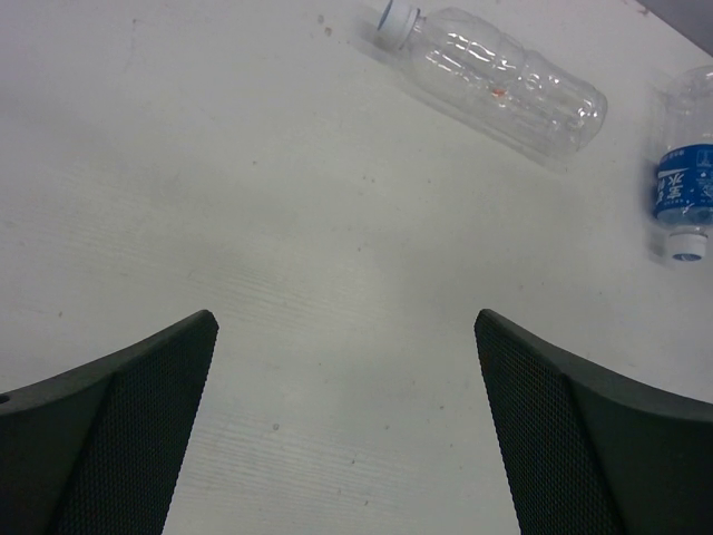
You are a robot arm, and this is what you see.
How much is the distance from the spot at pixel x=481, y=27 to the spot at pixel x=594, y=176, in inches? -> 8.1in
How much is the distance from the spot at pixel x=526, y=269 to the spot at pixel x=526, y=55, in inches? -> 7.2in
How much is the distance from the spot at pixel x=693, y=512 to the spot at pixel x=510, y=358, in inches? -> 2.4in
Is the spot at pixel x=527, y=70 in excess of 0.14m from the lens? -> yes
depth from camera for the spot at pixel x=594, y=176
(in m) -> 0.450m
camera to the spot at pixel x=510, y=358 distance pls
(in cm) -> 11.3cm
